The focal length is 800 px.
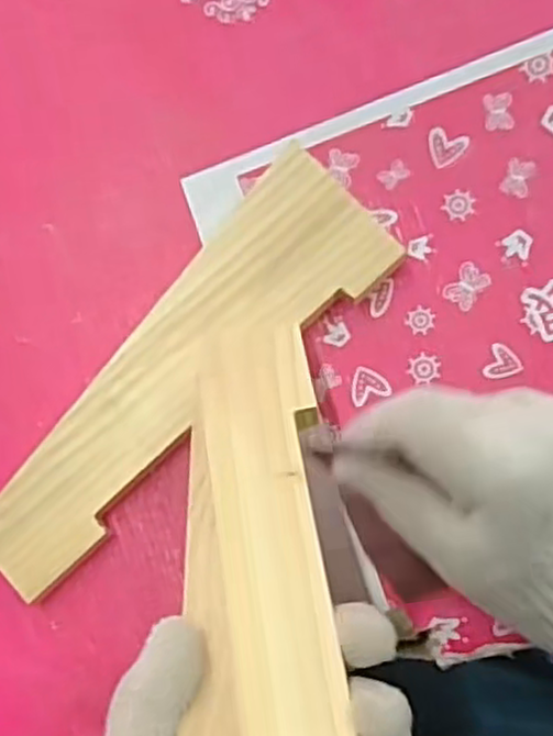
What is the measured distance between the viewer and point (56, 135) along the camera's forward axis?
1.440 feet

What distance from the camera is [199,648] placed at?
0.888 ft

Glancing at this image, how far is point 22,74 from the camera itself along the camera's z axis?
447 millimetres

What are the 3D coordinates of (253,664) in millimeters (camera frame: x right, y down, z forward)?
(-8, 106, 272)

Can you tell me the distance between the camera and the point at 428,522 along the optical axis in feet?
1.031

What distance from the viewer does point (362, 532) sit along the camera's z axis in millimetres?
366

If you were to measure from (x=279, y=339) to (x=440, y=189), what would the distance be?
0.115 meters

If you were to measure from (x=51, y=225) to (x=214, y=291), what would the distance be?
10.0 centimetres

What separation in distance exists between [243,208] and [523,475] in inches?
7.50

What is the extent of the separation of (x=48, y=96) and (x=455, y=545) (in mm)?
314

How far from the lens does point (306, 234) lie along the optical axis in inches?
15.66

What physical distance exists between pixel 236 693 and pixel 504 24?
1.141ft

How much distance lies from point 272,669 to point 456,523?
9.3cm

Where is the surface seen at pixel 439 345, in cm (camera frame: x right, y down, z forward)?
(7.7, -0.8, 39.6)

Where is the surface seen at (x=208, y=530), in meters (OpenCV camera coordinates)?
(-0.027, 0.065, 0.310)

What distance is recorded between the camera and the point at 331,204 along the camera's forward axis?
399mm

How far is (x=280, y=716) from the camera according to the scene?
0.259 meters

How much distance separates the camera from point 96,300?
419 millimetres
